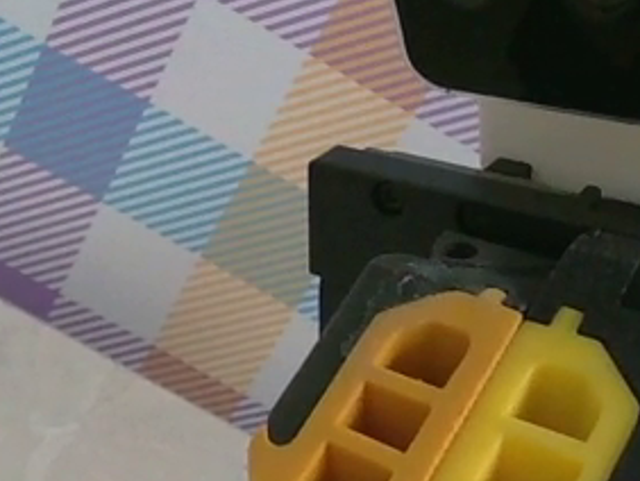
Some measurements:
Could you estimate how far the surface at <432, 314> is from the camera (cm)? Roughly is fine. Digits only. 13
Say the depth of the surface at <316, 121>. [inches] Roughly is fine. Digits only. 27
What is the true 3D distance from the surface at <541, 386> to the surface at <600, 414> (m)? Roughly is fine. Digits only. 0.01
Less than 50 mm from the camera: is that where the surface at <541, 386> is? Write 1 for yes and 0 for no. 0
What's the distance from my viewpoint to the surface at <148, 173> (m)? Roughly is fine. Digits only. 0.70
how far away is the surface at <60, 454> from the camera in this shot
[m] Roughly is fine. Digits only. 0.52
